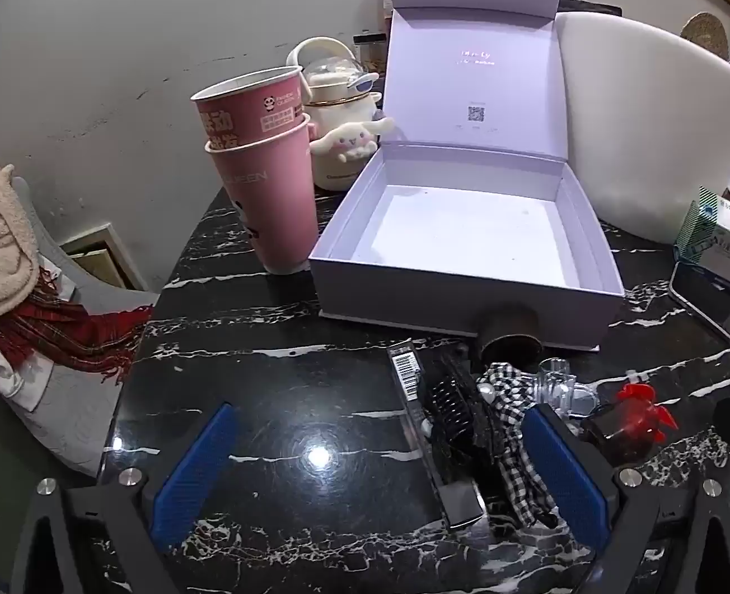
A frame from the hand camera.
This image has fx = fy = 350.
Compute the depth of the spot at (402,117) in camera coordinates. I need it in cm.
around 36.8 centimeters
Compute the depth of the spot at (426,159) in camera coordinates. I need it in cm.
around 37.7 centimeters
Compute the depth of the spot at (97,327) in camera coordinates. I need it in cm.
around 63.6 centimeters
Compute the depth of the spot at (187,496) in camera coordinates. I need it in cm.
around 6.9 centimeters
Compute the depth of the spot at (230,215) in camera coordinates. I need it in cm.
around 41.9 centimeters
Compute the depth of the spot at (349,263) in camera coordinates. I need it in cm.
around 22.8 centimeters
